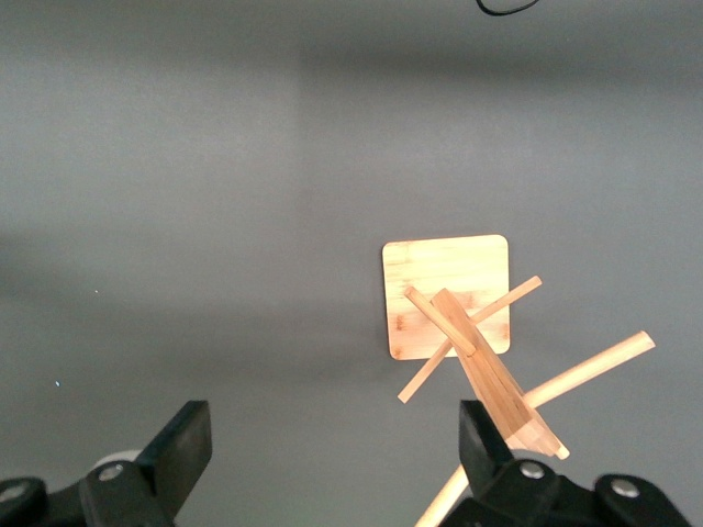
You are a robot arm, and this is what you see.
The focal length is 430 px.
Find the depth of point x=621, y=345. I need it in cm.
23.4 cm
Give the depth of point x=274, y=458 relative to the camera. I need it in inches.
24.6 in
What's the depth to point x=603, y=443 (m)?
0.599 m
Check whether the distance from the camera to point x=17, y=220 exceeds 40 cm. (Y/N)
Y
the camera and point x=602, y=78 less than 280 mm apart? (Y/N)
N
